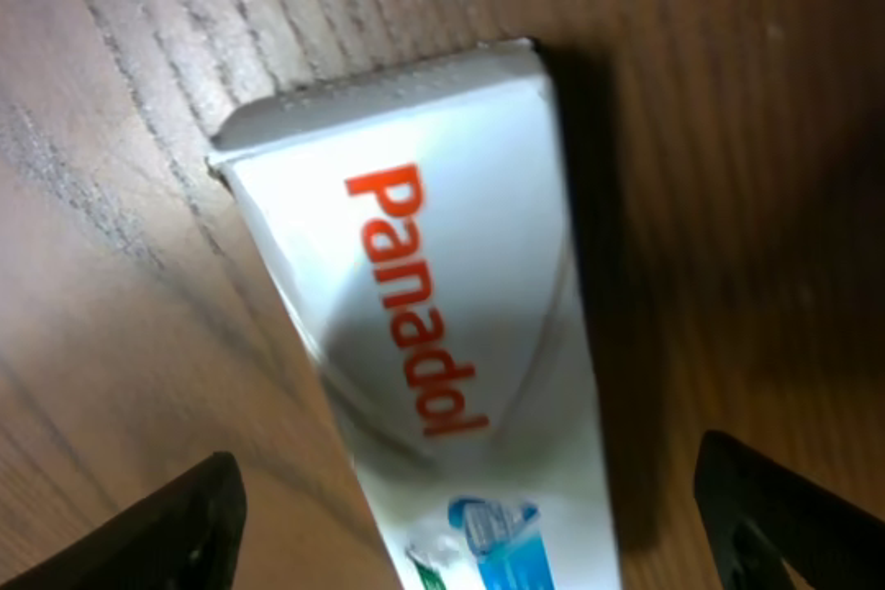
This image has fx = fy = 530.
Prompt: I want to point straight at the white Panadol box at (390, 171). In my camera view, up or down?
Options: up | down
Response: up

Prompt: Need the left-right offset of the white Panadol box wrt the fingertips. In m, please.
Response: 0.008 m to the left.

